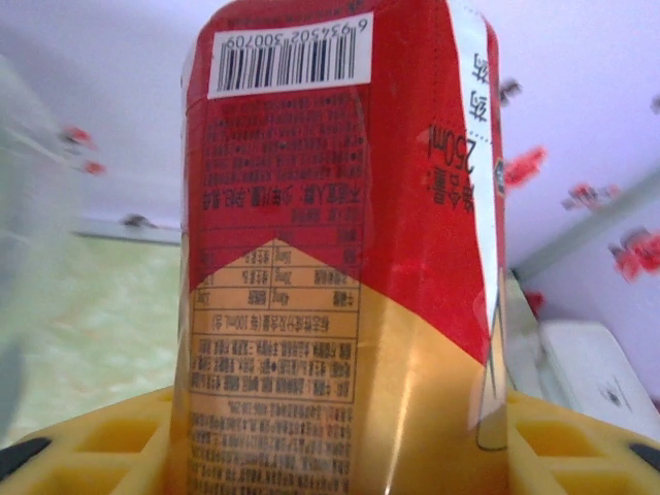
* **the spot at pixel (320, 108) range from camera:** 6.0 centimeters
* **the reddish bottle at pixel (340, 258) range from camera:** 5.8 centimeters
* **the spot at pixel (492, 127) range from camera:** 6.2 centimeters
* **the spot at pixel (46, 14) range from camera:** 33.0 centimeters
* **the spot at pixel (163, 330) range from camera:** 47.5 centimeters
